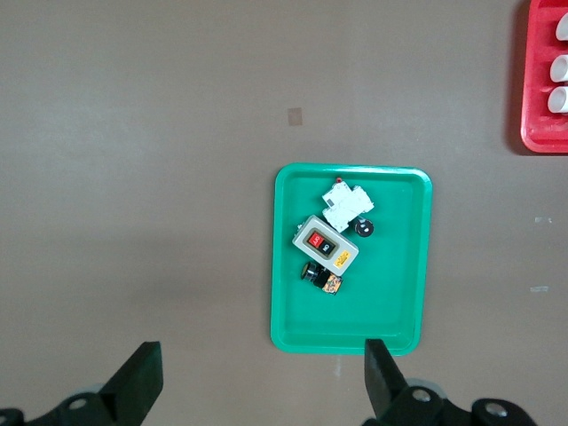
In image terms, is the green tray near (288, 256) left of the end effector? no
